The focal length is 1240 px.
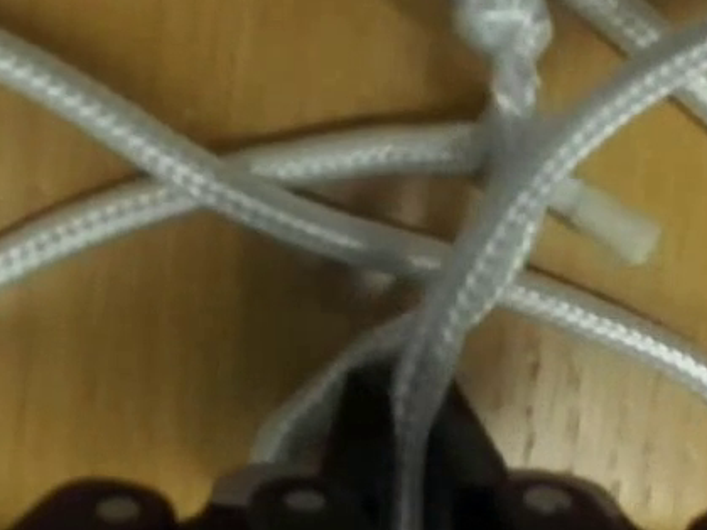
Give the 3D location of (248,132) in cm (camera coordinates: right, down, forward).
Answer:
(-1.4, -1.7, 16.3)

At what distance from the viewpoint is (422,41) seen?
0.166 meters

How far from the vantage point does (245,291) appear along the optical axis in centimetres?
16.7

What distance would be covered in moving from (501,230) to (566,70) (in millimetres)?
28

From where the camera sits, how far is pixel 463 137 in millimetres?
166

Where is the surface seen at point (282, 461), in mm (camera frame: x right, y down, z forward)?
(-10, 26, 165)

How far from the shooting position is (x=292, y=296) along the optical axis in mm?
168

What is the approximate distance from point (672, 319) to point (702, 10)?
0.042 meters

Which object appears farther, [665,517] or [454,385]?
[665,517]

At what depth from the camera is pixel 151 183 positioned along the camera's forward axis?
0.158 m

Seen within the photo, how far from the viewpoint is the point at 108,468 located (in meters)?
0.166

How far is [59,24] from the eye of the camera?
15.4cm

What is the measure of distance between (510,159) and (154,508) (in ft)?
0.225

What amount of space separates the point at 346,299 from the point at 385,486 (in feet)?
0.117

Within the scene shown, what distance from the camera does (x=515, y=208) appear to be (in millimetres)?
158

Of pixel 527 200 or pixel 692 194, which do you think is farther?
pixel 692 194

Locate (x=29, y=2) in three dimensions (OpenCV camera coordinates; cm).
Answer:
(-4.1, -3.3, 15.3)

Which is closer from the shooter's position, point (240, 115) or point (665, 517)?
point (240, 115)

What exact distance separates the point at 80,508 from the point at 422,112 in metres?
0.074

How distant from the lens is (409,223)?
169 millimetres
